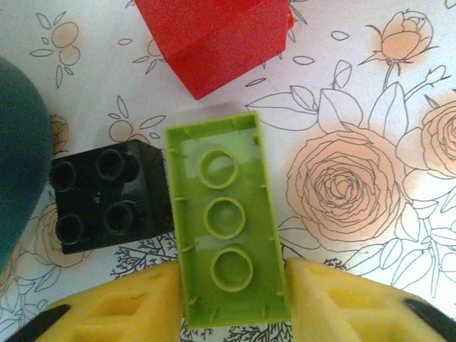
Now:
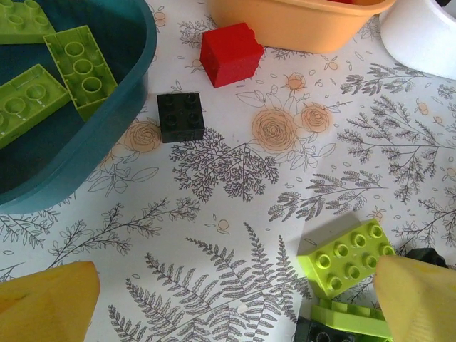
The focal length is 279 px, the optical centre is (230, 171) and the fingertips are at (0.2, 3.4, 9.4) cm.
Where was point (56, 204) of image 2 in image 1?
out of view
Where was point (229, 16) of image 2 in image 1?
out of view
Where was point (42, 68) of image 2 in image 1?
out of view
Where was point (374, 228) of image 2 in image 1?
out of view
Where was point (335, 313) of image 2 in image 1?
out of view
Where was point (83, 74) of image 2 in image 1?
out of view
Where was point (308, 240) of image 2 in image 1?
out of view
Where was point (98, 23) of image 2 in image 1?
out of view
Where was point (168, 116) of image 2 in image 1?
[63, 221]
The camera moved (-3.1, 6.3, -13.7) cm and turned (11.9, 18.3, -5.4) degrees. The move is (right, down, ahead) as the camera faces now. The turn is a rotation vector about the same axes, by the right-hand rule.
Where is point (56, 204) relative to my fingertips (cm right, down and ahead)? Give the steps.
In image 1: out of view, so can't triangulate
Estimated depth ≈ 17.6 cm
Right of the camera = (x - centre x) · depth / focal length = (56 - 230) · 17.6 / 279 = -11.0 cm
Down from the camera = (y - centre y) · depth / focal length = (204 - 171) · 17.6 / 279 = 2.1 cm
From the fingertips = (right, down, depth) - fingertips = (-11.0, 2.1, 17.6) - (0.2, 3.4, 9.4) = (-11.2, -1.3, 8.2) cm
Between the fingers? no
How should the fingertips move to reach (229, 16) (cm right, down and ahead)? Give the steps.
In image 1: out of view, so can't triangulate
Estimated depth ≈ 22.8 cm
Right of the camera ≈ -0.1 cm
Down from the camera ≈ -12.9 cm
From the fingertips = (right, down, depth) - fingertips = (-0.1, -12.9, 22.8) - (0.2, 3.4, 9.4) = (-0.3, -16.3, 13.4) cm
Between the fingers? no
